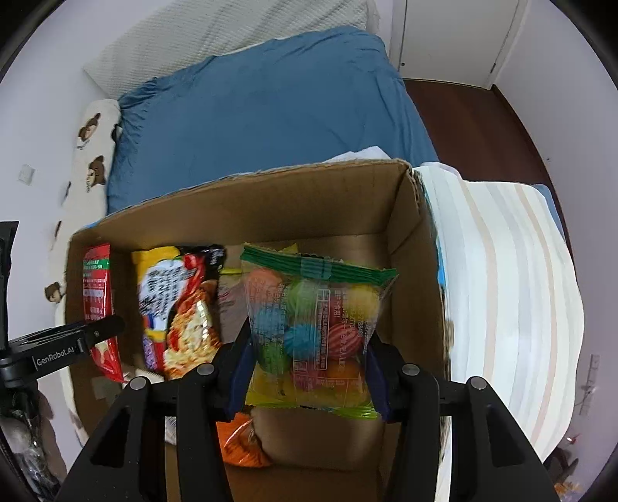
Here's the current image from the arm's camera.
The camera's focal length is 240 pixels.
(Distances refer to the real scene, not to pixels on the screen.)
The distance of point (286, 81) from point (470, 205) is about 818 millimeters.
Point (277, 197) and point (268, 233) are 62 millimeters apart.
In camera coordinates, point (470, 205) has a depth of 174 millimeters.
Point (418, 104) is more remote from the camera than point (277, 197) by 935 millimeters.
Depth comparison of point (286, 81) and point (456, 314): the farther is point (286, 81).
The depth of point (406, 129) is 564 millimeters.
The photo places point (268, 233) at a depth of 196 millimeters.
